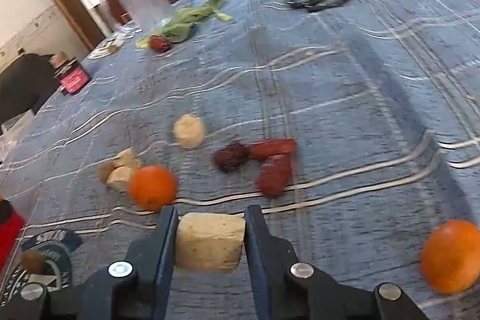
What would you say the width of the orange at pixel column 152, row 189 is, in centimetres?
3.4 cm
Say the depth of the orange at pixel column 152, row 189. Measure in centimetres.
19.7 cm
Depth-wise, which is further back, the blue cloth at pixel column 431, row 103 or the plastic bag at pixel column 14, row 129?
The plastic bag
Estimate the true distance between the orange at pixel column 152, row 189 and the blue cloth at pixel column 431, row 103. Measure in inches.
8.0 in
